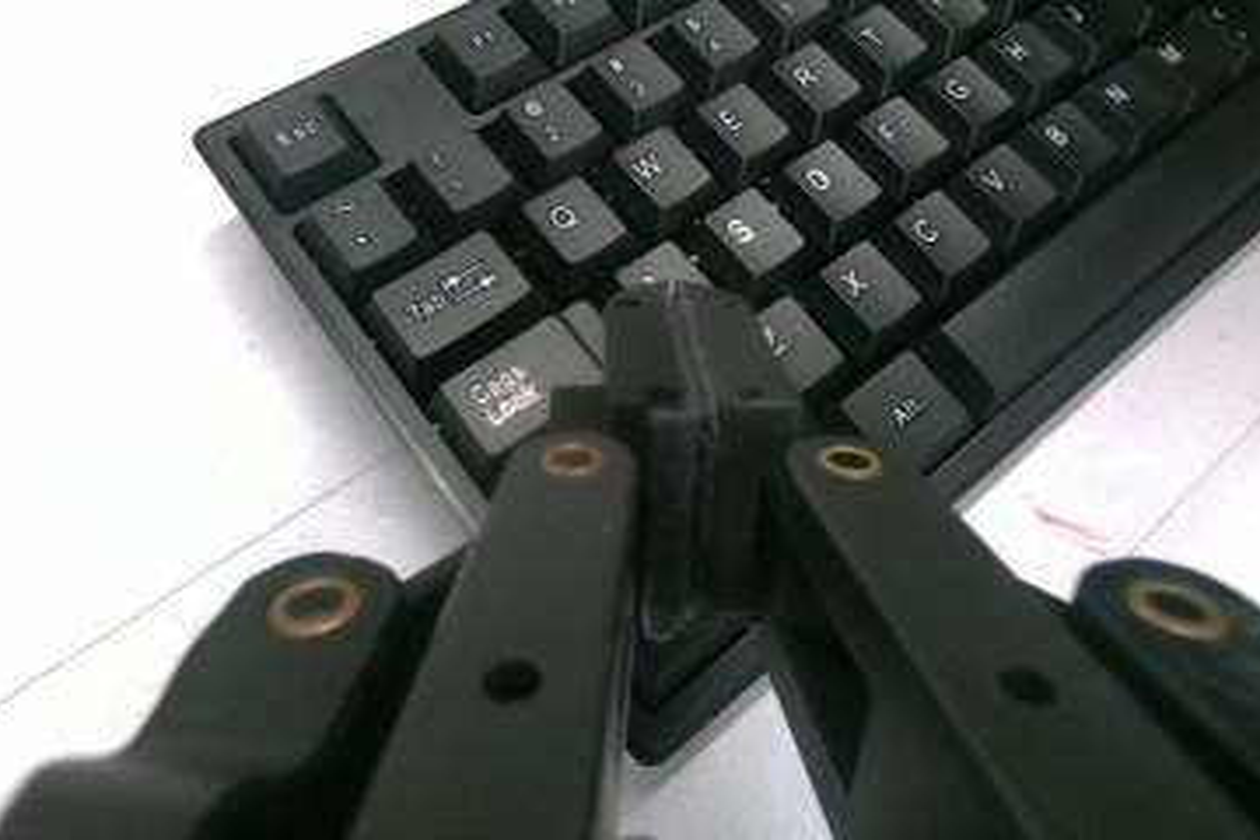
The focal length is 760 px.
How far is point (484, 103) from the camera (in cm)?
13.6
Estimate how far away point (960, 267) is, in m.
0.129
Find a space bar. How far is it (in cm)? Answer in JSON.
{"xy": [1016, 330], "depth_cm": 12.7}
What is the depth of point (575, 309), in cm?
12.1
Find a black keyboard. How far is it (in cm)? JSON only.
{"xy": [964, 176], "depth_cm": 13.7}
